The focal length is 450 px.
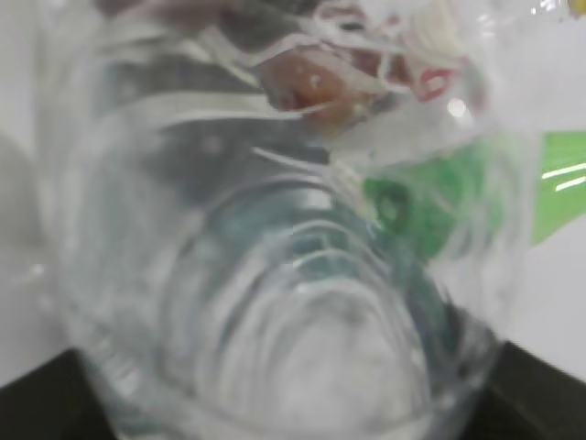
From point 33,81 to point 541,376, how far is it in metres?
0.199

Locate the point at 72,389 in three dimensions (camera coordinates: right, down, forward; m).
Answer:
(-0.035, 0.029, 0.071)

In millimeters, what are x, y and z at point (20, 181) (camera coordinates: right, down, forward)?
(-101, -8, 167)

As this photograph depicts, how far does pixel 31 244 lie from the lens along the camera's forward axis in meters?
0.165

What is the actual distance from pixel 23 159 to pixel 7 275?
0.143 ft

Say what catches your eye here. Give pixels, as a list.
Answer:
- clear bottle (276, 275)

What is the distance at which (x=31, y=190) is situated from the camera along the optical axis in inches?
6.69

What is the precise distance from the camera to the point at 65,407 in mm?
67

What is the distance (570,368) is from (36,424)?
364 millimetres

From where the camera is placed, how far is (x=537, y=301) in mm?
343

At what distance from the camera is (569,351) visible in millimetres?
328

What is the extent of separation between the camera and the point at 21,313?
15.6 cm

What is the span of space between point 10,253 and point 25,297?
16mm

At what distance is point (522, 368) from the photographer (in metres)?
0.073

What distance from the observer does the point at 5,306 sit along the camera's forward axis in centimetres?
15.2
